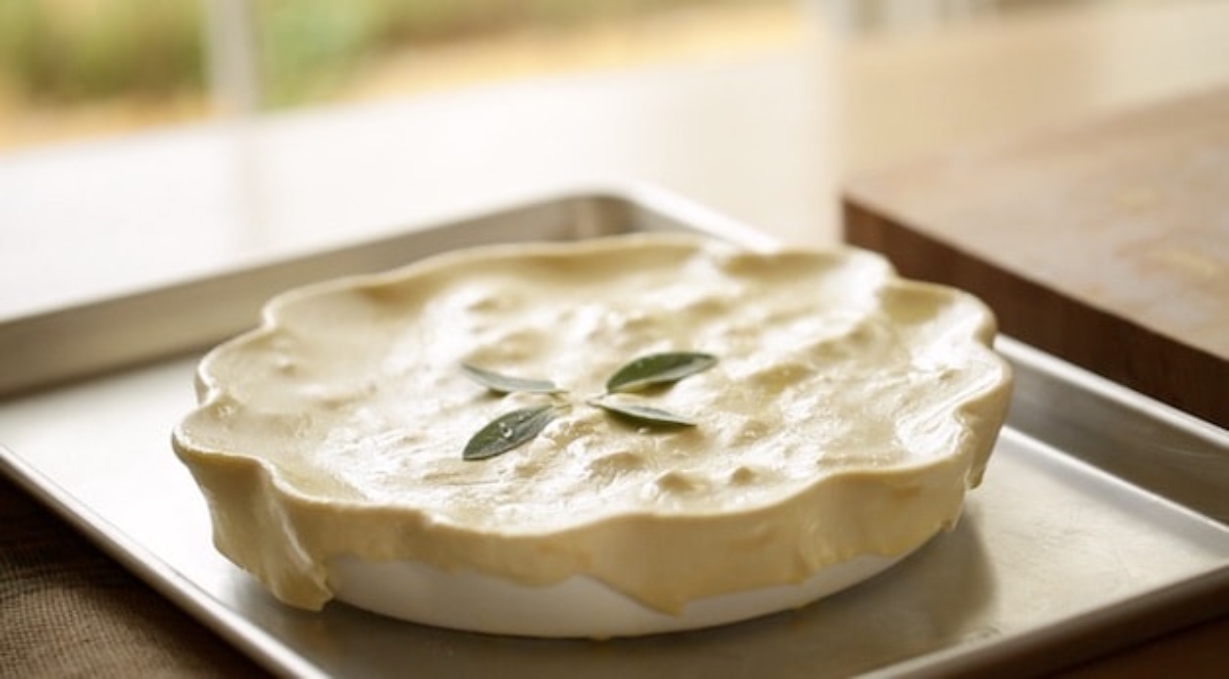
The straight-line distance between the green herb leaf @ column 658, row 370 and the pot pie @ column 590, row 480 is 8.6 cm.
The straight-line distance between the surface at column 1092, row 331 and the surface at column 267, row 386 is 30.3 cm.
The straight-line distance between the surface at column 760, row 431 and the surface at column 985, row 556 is 8.4 cm.
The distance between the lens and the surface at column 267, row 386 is 108.6 cm.
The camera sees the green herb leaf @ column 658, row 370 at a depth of 107.0 cm.
